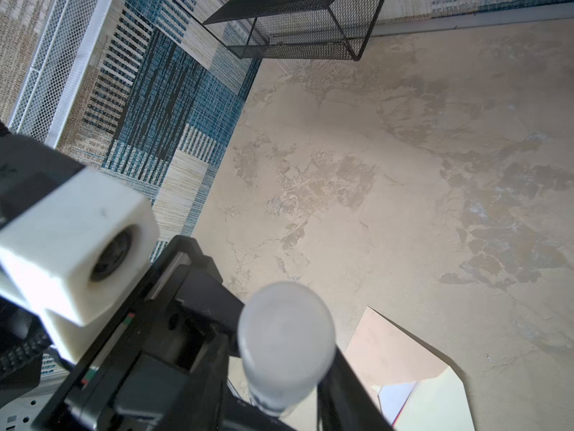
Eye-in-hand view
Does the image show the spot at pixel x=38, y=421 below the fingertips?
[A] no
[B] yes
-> [B]
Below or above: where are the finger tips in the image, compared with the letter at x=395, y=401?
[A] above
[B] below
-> [A]
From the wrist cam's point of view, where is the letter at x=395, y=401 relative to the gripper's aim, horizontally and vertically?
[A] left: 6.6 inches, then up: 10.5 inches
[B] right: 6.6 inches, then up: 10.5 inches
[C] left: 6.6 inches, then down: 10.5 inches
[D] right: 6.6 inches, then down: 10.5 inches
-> [D]
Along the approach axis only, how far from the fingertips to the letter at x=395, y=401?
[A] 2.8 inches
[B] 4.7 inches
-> [B]
